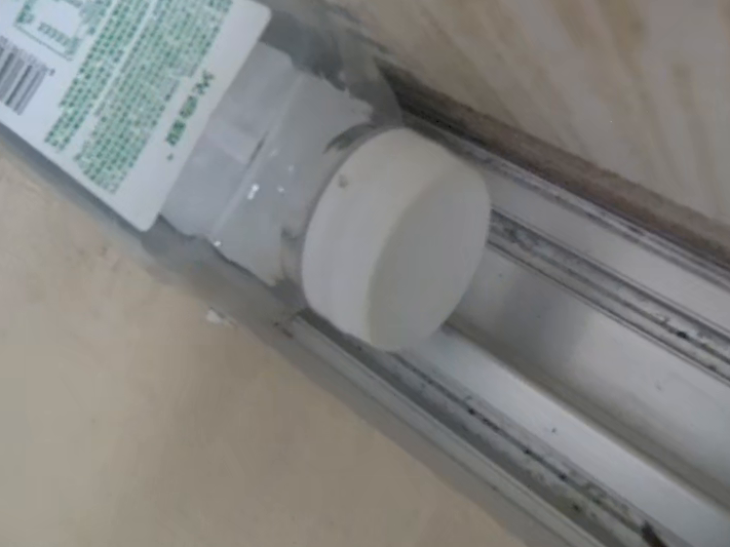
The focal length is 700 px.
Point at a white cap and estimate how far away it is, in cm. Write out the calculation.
Position in the image: (394, 242)
Edge pixels: (344, 331), (444, 150)
Span in pixels = sqrt((444 - 344)^2 + (331 - 150)^2) = 207 px
Actual span ≈ 3.8 cm
Depth = focal length * actual span / span in pixels = 700 * 3.8 / 207 = 12.9 cm
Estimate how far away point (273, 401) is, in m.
0.155
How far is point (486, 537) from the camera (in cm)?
12.8
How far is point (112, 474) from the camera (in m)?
0.170
